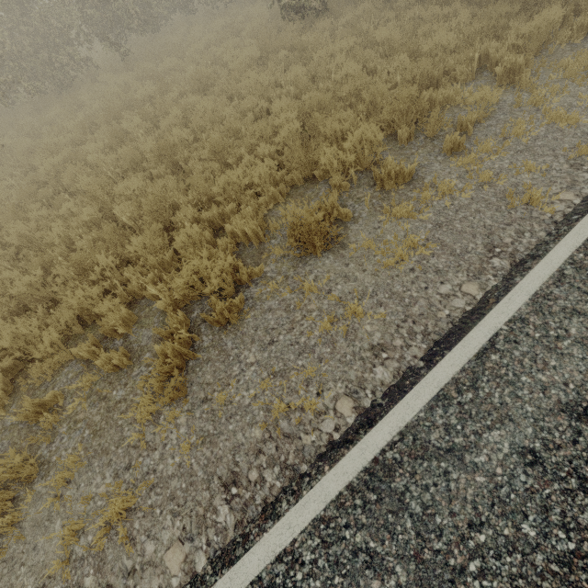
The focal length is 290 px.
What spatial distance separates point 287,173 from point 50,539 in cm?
608

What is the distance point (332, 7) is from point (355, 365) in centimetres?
1356

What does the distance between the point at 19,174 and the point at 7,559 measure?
9980 mm

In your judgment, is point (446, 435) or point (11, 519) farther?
point (11, 519)

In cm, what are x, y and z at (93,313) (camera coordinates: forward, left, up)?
(449, 306, -30)

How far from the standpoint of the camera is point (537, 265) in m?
3.24

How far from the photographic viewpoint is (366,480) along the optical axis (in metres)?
2.45

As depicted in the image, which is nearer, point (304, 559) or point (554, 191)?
point (304, 559)

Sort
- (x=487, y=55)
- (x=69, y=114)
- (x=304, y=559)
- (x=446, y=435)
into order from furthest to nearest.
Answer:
1. (x=69, y=114)
2. (x=487, y=55)
3. (x=446, y=435)
4. (x=304, y=559)

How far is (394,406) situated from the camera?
2746 mm

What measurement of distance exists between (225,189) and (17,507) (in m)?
5.38

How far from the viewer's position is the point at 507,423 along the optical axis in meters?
2.43

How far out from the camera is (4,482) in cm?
336

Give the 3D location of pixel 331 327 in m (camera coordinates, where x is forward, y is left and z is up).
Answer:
(3.54, -0.45, -0.40)

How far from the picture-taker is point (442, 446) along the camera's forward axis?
8.03 feet

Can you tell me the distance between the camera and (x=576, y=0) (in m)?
6.53

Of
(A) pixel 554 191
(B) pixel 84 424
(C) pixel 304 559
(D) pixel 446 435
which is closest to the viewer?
(C) pixel 304 559

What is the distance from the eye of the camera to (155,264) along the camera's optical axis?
4.61 meters

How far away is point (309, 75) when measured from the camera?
757cm

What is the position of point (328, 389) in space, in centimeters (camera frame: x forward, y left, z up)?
(311, -36, -101)

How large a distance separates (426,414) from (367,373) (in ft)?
2.18

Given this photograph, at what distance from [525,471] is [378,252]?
8.77 ft

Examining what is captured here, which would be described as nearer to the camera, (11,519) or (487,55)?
(11,519)
